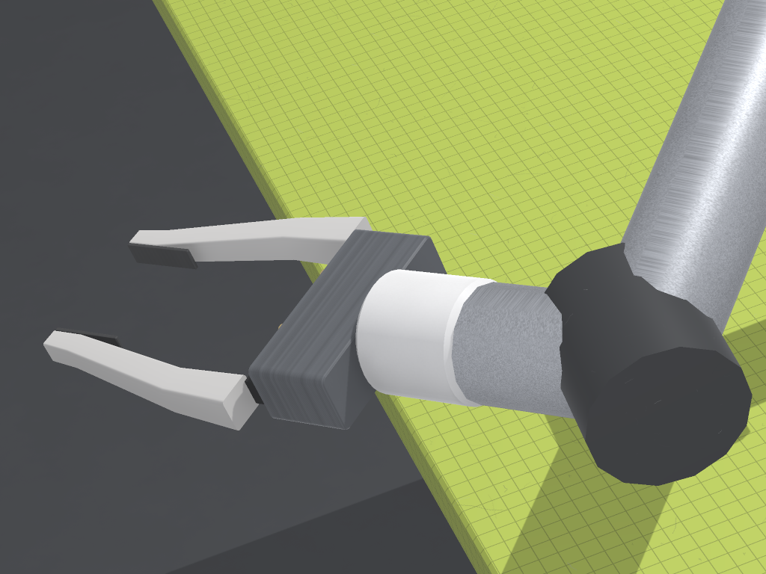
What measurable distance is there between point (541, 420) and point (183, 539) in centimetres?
99.6

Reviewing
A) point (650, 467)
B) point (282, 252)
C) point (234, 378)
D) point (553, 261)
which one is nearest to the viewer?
point (650, 467)

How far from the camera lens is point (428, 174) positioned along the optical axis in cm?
121.8

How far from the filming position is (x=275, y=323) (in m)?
2.219

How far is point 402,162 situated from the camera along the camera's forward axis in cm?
123.2

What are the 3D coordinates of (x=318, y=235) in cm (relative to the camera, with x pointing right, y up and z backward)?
(-2.8, 2.3, -94.9)

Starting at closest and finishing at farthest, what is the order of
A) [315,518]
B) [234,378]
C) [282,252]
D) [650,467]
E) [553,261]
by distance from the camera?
[650,467]
[234,378]
[282,252]
[553,261]
[315,518]

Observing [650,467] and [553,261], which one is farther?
[553,261]

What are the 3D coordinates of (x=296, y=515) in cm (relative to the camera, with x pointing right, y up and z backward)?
(-7.9, -20.9, -198.1)

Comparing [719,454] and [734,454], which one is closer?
[719,454]

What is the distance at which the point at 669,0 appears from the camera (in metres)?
1.322

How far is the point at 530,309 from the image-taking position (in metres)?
0.830

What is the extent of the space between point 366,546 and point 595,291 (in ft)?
3.758

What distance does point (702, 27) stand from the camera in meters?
1.290

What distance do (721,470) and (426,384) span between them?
0.191 meters

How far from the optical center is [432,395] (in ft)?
2.831

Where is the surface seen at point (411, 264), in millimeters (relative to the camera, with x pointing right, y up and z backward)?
(12, 9, -900)

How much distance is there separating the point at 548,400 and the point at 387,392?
82 millimetres

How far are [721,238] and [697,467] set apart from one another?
87mm

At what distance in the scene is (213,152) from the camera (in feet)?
8.204

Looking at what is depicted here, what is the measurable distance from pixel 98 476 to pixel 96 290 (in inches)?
12.07

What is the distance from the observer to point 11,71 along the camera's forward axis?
2740 mm
